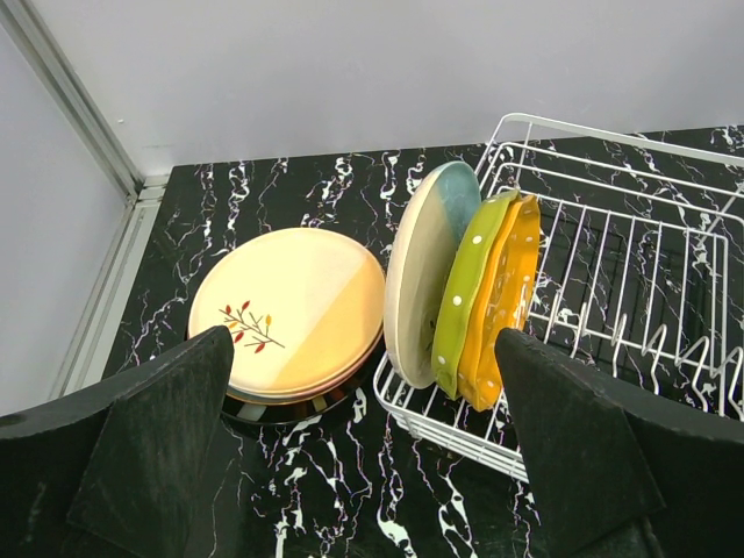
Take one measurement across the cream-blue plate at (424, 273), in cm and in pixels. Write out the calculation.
Real size ≈ 17.8 cm
Edge pixels: (398, 372), (452, 162)
Size in the image = √((452 - 398)² + (372 - 162)²) = 217 px
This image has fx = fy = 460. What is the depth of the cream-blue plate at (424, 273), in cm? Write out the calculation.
Distance = focal length · real size / size in the image = 460 · 17.8 / 217 = 37.7 cm
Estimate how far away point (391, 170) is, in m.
0.676
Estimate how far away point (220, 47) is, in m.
0.566
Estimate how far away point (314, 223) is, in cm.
62.2
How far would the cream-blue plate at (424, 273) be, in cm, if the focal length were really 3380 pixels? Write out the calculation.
Distance = focal length · real size / size in the image = 3380 · 17.8 / 217 = 277.3 cm
